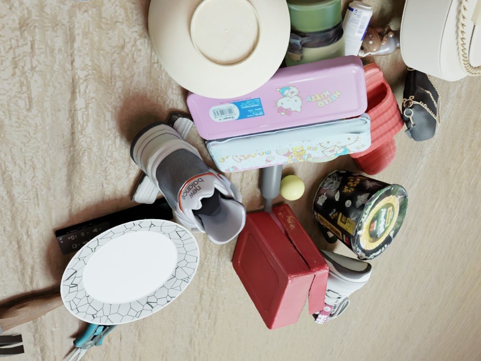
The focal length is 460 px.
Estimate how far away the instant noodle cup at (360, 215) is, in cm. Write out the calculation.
Edge pixels: (312, 203), (400, 227)
True size parallel to the image plane ≈ 15.4 cm
Size in pixels = √((400 − 312)² + (227 − 203)²) = 91 px
Depth = focal length × true size ÷ size in pixels = 460 × 15.4 ÷ 91 = 77.8 cm
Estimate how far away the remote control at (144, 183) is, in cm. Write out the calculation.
Edge pixels: (184, 113), (141, 203)
True size parallel to the image plane ≈ 12.8 cm
Size in pixels = √((184 − 141)² + (203 − 113)²) = 100 px
Depth = focal length × true size ÷ size in pixels = 460 × 12.8 ÷ 100 = 58.9 cm
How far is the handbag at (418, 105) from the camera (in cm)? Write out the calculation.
Edge pixels: (418, 70), (419, 141)
True size parallel to the image plane ≈ 10.9 cm
Size in pixels = √((419 − 418)² + (141 − 70)²) = 71 px
Depth = focal length × true size ÷ size in pixels = 460 × 10.9 ÷ 71 = 70.6 cm
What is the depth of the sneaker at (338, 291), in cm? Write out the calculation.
Edge pixels: (323, 249), (323, 323)
True size parallel to the image plane ≈ 12.8 cm
Size in pixels = 323 − 249 = 74 px
Depth = focal length × true size ÷ size in pixels = 460 × 12.8 ÷ 74 = 79.6 cm
